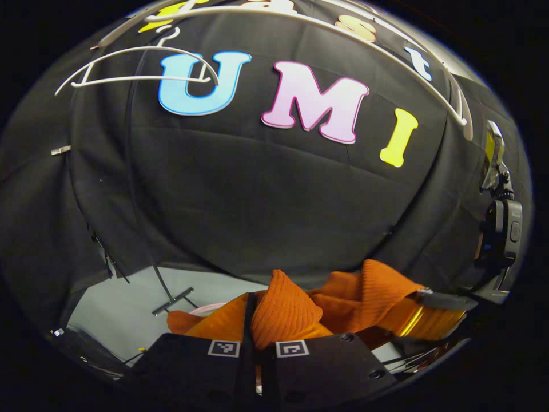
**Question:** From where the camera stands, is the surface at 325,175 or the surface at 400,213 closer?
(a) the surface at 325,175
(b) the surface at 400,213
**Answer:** a

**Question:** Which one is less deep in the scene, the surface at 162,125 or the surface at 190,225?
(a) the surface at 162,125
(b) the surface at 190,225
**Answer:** a

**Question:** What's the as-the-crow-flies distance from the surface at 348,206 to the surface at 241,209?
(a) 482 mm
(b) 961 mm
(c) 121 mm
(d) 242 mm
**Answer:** a

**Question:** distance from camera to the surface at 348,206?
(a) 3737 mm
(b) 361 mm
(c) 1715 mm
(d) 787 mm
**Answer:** d

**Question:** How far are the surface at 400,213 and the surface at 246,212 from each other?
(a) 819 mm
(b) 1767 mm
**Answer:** a

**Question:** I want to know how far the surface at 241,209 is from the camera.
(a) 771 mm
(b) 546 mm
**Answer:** a

